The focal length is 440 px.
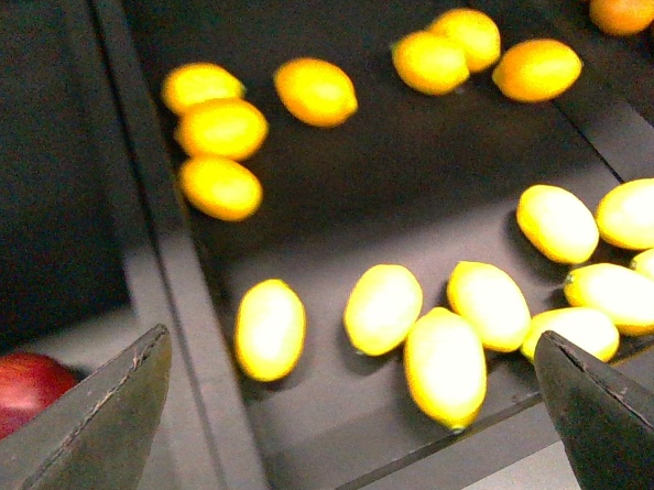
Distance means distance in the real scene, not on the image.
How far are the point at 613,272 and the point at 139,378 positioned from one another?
399mm

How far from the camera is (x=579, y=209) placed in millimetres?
400

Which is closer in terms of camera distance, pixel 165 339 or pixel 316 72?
pixel 165 339

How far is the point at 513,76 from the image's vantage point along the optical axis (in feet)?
1.659

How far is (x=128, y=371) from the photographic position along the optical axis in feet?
0.260

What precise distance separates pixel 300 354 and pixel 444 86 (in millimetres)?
350

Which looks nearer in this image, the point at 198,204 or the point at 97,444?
the point at 97,444

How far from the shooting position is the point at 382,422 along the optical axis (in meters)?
0.346

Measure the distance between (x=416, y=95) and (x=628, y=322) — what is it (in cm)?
32.9

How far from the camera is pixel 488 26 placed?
0.523 metres

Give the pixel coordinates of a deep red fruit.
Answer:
[4, 393]

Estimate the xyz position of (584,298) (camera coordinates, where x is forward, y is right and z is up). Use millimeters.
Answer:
(370, 216, -45)

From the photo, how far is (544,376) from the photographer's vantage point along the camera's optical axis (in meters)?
0.097

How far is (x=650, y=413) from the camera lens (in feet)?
0.236

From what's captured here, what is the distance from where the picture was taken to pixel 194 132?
42.2cm

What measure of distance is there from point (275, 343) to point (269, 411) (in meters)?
0.061

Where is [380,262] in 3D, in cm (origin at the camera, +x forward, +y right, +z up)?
(42.1, 5.1, -1.7)

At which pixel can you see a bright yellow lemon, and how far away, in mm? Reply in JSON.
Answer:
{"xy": [445, 367], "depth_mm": 307}

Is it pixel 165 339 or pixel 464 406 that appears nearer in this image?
pixel 165 339
